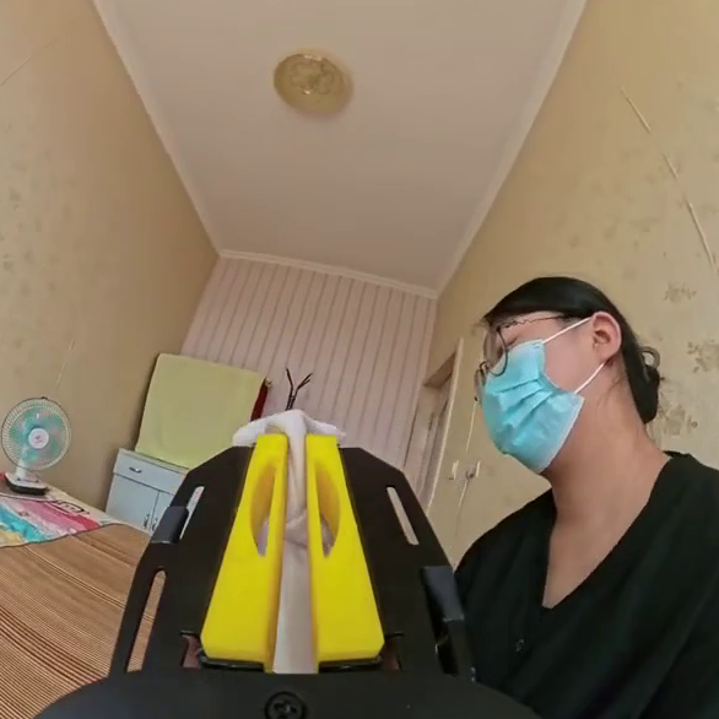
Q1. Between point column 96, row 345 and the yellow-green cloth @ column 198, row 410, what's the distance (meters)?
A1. 0.99 meters

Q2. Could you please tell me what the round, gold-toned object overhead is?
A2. A ceiling light

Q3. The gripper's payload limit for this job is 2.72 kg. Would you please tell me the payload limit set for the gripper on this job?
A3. The gripper's payload limit for this job is 2.72 kg.

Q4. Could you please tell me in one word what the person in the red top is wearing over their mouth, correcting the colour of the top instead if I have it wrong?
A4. Black

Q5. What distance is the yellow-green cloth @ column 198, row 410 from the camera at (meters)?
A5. 2.64 meters

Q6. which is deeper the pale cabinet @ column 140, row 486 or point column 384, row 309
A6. Point column 384, row 309

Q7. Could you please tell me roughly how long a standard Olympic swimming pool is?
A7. A standard Olympic swimming pool is 50 metres long.

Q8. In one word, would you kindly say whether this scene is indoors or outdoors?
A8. Indoors

